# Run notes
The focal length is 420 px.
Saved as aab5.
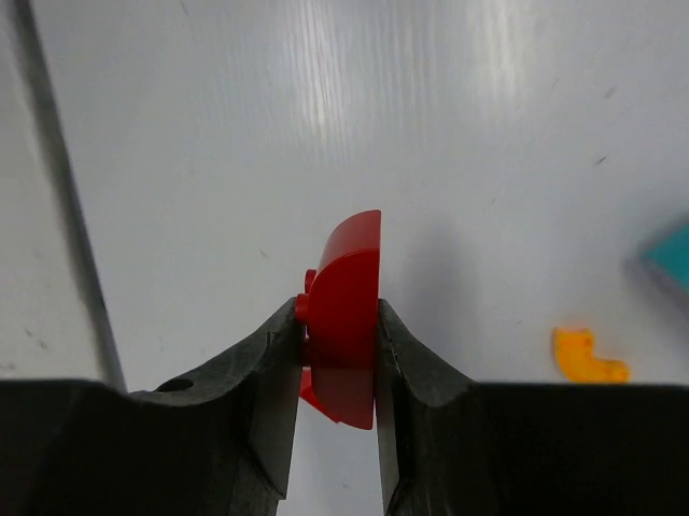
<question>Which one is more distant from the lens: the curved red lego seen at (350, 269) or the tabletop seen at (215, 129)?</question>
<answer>the tabletop</answer>
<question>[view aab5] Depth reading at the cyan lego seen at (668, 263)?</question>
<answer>17.1 centimetres</answer>
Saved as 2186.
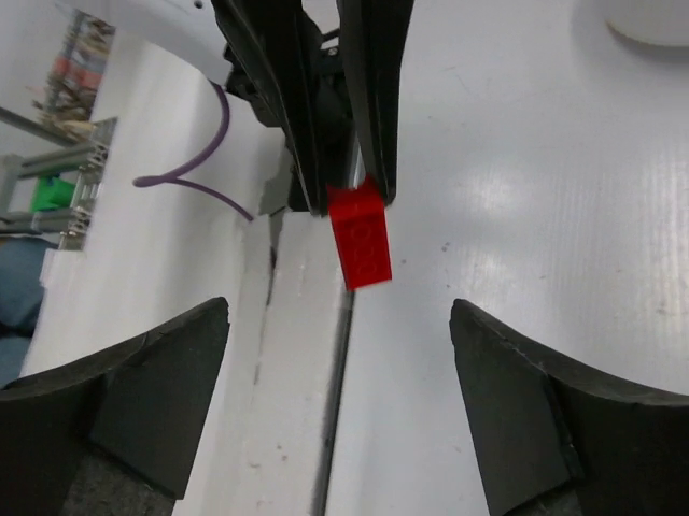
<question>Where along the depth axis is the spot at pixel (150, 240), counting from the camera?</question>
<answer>60.1 centimetres</answer>
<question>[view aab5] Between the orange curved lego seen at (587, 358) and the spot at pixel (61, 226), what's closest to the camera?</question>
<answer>the orange curved lego seen at (587, 358)</answer>
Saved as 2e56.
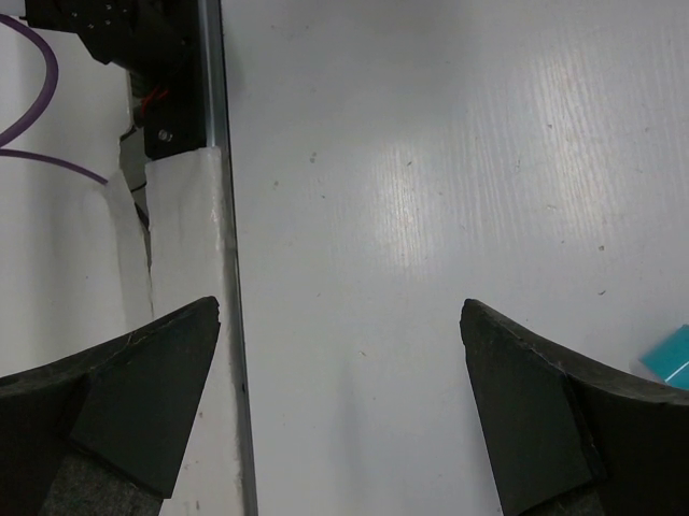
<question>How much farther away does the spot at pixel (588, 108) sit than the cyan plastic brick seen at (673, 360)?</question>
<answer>5.3 centimetres</answer>
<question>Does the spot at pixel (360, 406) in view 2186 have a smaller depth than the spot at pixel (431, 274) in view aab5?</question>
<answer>no</answer>
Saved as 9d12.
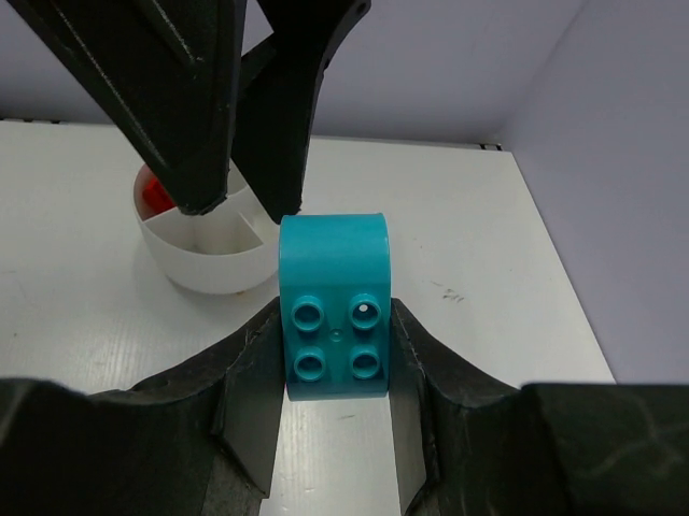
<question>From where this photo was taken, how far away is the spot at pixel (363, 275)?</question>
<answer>12.2 centimetres</answer>
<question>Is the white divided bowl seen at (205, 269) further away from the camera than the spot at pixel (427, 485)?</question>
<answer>yes</answer>
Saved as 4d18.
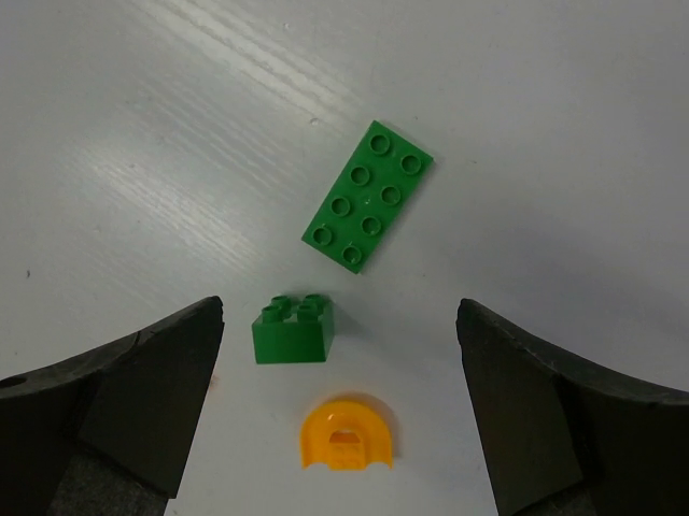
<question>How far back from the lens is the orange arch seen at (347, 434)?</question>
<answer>22.0 centimetres</answer>
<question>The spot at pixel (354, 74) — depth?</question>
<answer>18.8 centimetres</answer>
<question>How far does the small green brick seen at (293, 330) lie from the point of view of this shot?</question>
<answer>18.2 centimetres</answer>
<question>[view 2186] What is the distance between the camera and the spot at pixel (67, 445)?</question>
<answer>6.8 centimetres</answer>
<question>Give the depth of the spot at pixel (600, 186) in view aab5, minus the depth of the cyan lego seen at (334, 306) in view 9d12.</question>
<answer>5.2 centimetres</answer>
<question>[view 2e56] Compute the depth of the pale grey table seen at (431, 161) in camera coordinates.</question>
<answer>31.2 centimetres</answer>
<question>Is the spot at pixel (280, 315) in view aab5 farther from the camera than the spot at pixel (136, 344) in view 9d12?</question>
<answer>no</answer>
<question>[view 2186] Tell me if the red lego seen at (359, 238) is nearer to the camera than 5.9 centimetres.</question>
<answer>no</answer>
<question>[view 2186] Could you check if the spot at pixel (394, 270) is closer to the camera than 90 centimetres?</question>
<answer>yes</answer>
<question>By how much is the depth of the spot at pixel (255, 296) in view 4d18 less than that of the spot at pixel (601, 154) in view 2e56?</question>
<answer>5.6 centimetres</answer>
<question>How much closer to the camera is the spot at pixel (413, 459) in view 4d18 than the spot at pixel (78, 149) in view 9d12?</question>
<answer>26.9 centimetres</answer>
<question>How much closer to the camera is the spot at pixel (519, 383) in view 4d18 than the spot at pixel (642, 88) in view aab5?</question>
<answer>7.3 centimetres</answer>
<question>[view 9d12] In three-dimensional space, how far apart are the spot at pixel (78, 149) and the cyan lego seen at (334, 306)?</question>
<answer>50.8 centimetres</answer>
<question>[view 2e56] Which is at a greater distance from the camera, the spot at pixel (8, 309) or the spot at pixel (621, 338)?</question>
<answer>the spot at pixel (8, 309)</answer>
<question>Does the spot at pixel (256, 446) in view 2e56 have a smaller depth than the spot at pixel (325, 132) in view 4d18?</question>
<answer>no</answer>
